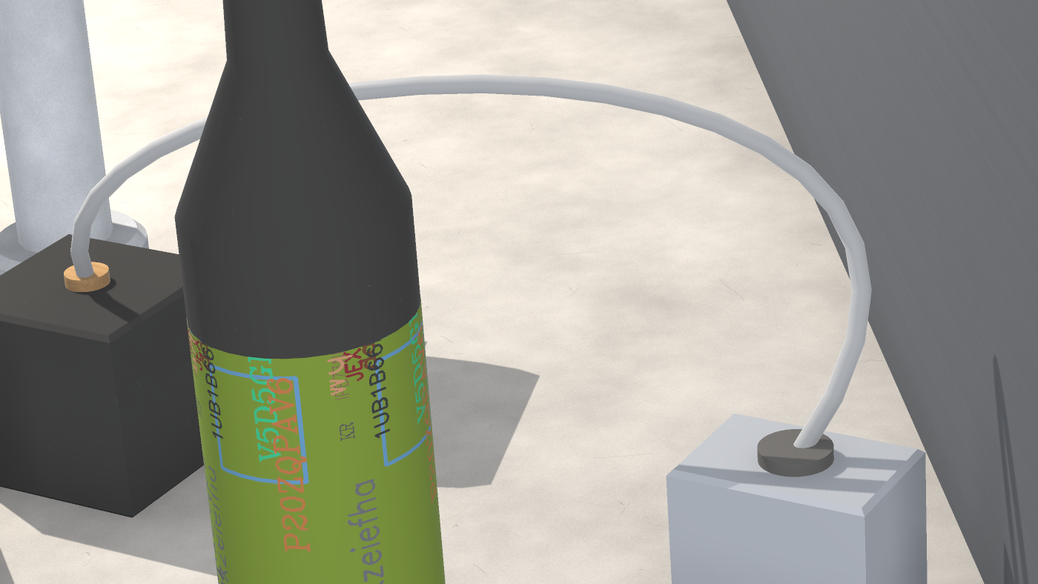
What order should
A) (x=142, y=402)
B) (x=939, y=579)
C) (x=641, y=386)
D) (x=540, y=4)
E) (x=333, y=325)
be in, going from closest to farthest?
(x=333, y=325), (x=939, y=579), (x=142, y=402), (x=641, y=386), (x=540, y=4)

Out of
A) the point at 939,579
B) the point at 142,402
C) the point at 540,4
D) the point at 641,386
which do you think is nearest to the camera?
the point at 939,579

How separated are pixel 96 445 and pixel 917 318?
320 mm

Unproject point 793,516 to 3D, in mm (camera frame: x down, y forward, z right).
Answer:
(76, 1063, 93)

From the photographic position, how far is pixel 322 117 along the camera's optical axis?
969 millimetres

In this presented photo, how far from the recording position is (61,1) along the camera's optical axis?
1325 mm

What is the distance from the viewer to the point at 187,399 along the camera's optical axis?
1.23 metres

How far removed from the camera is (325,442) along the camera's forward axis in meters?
0.99

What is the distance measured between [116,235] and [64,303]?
17.4 centimetres

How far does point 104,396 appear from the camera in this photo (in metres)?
1.19

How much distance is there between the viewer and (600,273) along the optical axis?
139.5cm

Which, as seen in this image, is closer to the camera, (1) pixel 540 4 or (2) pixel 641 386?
(2) pixel 641 386

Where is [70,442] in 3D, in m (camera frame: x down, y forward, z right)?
(0.058, 1.210, -0.173)

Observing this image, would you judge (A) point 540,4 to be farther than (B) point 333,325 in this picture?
Yes

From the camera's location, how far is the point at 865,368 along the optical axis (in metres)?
1.29

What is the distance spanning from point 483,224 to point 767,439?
38.8 cm

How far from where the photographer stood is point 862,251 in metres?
1.08

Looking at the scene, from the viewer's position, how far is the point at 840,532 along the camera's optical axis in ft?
3.46

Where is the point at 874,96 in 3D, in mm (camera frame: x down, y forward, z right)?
(-79, 1262, 143)

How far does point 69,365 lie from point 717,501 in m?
0.27

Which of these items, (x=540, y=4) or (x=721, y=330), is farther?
(x=540, y=4)

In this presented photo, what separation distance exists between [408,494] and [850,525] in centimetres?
15.2

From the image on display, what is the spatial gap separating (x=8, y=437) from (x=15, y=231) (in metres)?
0.19
